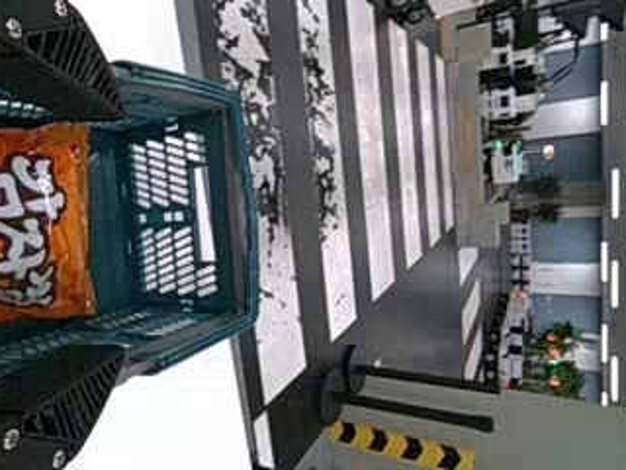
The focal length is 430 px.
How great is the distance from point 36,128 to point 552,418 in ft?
9.515

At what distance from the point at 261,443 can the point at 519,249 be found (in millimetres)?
12192

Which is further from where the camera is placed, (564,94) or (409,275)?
(564,94)

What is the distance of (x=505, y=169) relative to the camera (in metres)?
8.277

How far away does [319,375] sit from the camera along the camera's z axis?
2.458m

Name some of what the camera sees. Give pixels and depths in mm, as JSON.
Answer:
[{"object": "orange snack bag", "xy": [12, 226], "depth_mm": 263}, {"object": "crate", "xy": [243, 214], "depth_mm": 363}]

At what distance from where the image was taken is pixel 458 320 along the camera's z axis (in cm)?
640.4

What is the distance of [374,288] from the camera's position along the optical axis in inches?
129.12

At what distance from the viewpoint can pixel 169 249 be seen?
0.411m

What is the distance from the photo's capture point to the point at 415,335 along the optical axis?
431.6 cm

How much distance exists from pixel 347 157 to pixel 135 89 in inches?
103.81

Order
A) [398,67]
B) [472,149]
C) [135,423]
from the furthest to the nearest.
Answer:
[472,149] > [398,67] > [135,423]

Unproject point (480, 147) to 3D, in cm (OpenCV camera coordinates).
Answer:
(278.1, -146.1, 730.9)

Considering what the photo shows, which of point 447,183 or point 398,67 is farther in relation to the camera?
point 447,183

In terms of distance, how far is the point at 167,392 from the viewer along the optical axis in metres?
0.482

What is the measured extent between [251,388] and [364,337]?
1.370 m

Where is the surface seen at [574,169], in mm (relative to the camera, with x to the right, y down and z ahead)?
(6878, -1740, 11707)

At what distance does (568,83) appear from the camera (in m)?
11.516
